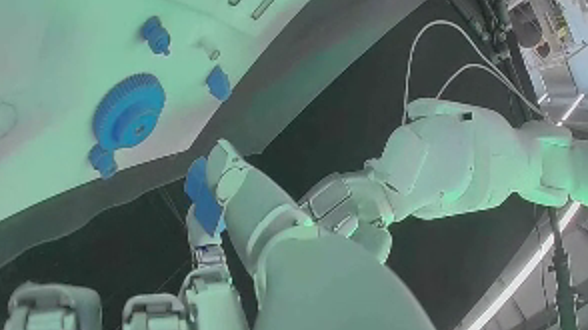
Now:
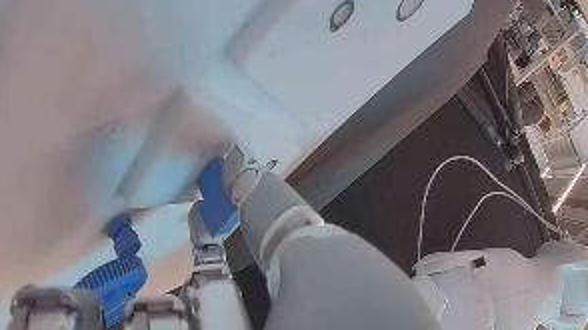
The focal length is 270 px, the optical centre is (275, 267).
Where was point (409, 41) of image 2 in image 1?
out of view
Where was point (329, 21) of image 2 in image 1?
out of view
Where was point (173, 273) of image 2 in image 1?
[182, 124]
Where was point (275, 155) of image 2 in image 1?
out of view
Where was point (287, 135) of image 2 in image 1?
out of view
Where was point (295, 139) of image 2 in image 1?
out of view
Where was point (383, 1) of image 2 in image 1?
out of view
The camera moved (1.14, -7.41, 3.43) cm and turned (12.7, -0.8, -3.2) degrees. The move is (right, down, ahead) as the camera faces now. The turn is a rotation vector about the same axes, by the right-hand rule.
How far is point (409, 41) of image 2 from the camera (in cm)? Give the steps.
Match in image 1: out of view, so can't triangulate
Depth by eye: about 13.9 cm
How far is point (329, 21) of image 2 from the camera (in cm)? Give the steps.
Match in image 1: out of view, so can't triangulate
Depth by eye: about 8.7 cm
